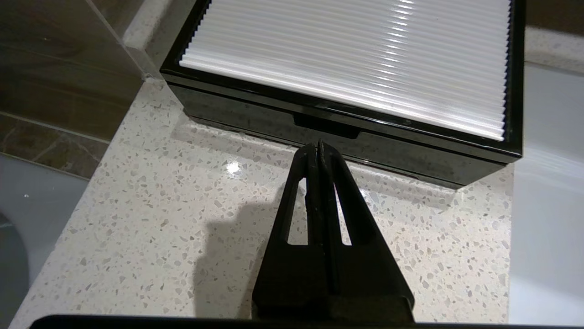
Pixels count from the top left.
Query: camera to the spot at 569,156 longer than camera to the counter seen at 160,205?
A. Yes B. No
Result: A
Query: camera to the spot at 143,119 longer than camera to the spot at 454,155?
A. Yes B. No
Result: A
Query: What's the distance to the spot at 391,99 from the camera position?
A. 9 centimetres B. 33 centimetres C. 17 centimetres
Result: C
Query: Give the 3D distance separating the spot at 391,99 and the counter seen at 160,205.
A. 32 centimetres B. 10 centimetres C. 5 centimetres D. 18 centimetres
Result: D
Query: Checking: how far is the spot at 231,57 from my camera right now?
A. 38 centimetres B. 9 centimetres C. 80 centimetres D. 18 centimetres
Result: D
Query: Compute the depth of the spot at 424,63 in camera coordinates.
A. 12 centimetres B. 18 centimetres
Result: B
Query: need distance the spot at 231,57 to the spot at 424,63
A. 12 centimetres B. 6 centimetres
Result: A
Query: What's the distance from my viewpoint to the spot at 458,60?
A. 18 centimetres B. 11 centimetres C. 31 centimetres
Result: A
